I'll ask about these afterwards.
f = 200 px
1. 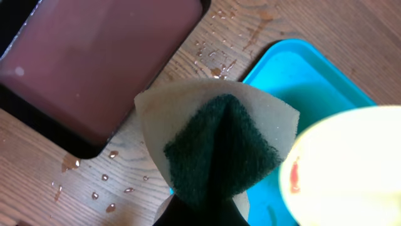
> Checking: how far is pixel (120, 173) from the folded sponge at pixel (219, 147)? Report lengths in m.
0.290
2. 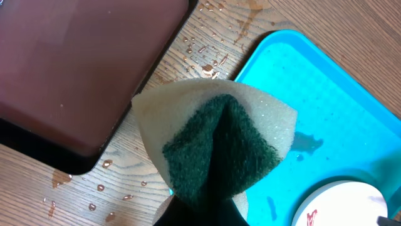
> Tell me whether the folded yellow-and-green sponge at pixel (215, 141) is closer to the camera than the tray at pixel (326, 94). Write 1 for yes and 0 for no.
1
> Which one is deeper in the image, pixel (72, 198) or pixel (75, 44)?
pixel (72, 198)
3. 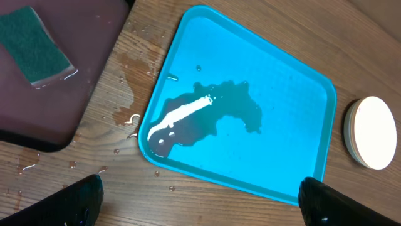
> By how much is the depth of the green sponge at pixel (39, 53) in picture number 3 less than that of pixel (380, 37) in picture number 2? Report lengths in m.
0.046
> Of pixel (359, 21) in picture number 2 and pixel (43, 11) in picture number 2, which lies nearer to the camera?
pixel (43, 11) in picture number 2
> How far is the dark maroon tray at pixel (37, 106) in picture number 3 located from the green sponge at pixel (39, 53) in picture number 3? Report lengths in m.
0.073
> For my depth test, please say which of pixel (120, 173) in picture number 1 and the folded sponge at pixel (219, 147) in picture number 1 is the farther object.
pixel (120, 173) in picture number 1
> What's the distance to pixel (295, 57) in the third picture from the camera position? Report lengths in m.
0.475
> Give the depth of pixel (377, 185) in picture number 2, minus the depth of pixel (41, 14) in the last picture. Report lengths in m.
0.086
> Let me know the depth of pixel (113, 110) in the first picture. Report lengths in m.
0.290
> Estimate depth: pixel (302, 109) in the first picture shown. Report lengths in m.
0.311
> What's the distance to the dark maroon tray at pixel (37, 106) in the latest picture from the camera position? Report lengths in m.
0.281
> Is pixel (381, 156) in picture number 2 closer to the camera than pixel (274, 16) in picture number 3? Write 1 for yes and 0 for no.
1
